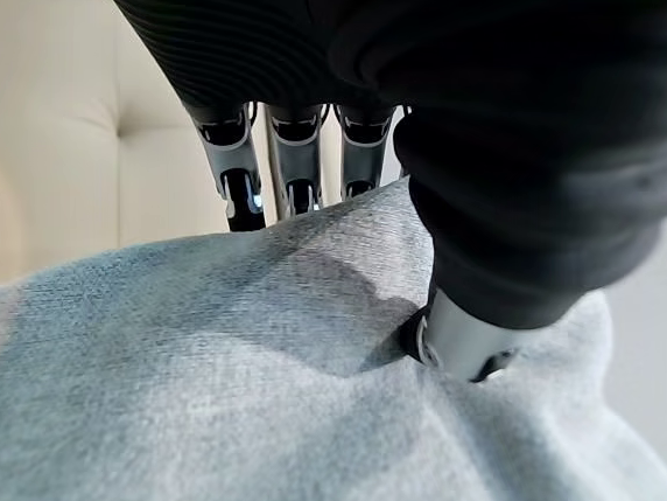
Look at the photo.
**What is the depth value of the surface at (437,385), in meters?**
approx. 0.108 meters

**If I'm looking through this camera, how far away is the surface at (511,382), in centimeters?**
approx. 11.1 centimeters

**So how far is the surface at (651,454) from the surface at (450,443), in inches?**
approx. 3.9 inches

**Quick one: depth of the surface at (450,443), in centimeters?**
approx. 10.0 centimeters

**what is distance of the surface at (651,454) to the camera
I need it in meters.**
approx. 0.132 meters

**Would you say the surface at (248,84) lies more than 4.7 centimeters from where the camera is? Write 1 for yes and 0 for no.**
1

